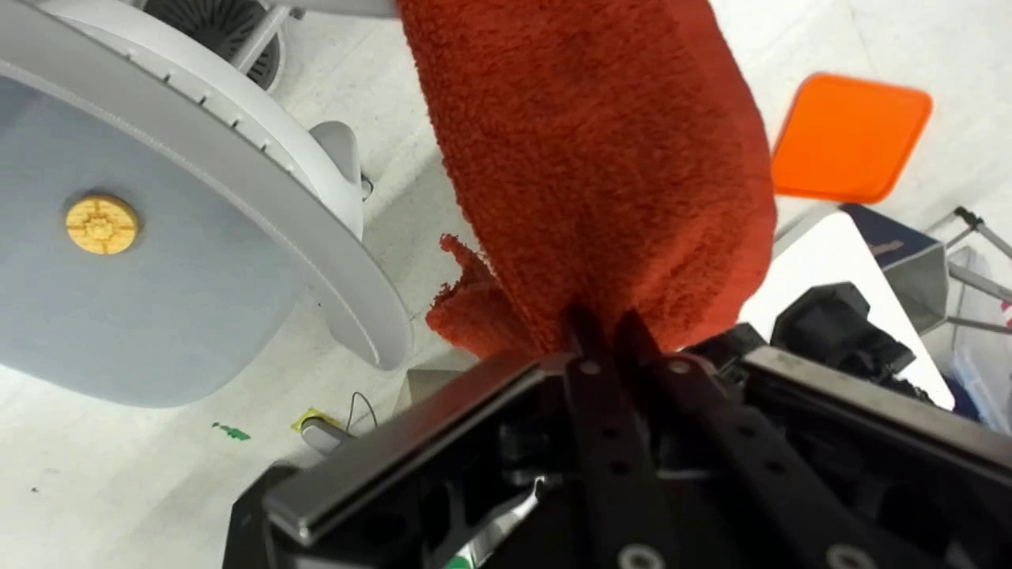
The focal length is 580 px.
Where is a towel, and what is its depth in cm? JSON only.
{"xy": [586, 158], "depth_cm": 17.1}
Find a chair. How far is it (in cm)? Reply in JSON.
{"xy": [262, 182], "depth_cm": 31.2}
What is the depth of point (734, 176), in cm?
16.4
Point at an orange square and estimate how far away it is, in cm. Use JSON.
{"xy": [853, 139], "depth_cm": 138.9}
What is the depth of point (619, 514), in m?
0.083
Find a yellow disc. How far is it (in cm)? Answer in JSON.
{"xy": [102, 224], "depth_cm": 69.5}
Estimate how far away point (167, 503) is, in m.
1.485
